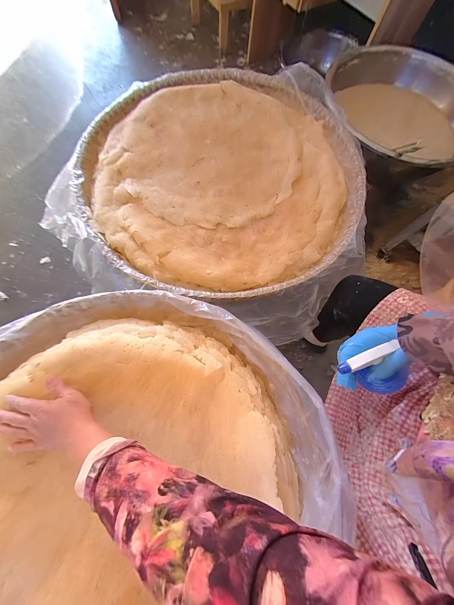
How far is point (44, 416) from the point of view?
0.336 meters

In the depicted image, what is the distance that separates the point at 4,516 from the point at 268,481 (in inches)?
15.57

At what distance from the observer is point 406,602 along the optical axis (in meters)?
0.119

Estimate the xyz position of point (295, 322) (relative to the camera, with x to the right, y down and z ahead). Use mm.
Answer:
(209, 59, 685)

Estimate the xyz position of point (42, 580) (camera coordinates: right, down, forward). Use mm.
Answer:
(-262, 395, 323)

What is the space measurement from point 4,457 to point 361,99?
4.813 feet

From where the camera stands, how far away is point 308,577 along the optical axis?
0.137m

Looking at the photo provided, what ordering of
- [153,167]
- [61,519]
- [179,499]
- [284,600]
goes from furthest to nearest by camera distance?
[153,167] > [61,519] > [179,499] > [284,600]

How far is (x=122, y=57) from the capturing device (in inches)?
74.17

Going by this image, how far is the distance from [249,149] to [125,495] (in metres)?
0.815

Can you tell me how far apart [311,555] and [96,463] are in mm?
236

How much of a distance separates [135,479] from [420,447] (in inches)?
10.98

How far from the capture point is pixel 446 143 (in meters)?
0.903

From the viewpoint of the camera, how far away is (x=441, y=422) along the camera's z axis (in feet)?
0.721

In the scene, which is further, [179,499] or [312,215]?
[312,215]

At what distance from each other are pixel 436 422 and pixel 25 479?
569mm

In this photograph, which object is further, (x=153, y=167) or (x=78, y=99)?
(x=78, y=99)

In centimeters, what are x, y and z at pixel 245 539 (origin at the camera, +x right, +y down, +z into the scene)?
(1.4, 17.7, 16.8)

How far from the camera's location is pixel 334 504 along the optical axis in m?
0.318

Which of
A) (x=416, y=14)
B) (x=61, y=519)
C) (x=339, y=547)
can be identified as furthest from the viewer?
(x=416, y=14)

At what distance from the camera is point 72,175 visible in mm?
612

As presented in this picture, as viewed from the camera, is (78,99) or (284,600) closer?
(284,600)

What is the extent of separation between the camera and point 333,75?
746 mm
